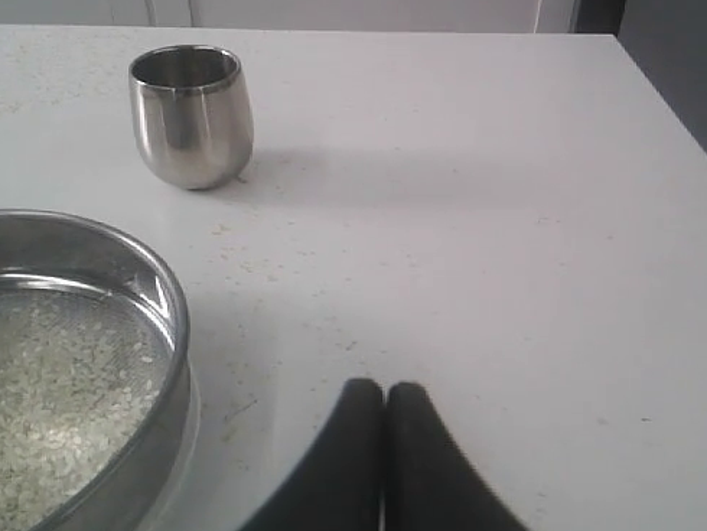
(1) How far from the camera would you say pixel (188, 35) is?
Solution: 70.0 cm.
(2) How far does pixel (491, 77) sit from pixel (95, 339)?
Solution: 40.3 cm.
(3) Say the depth of pixel (123, 49).
Solution: 67.7 cm.
(4) Judging from the image, how far is pixel (613, 221) from pixel (123, 49)?
Solution: 47.7 cm.
(5) What is the distance between the camera and pixel (95, 339)?
Solution: 37.6 cm.
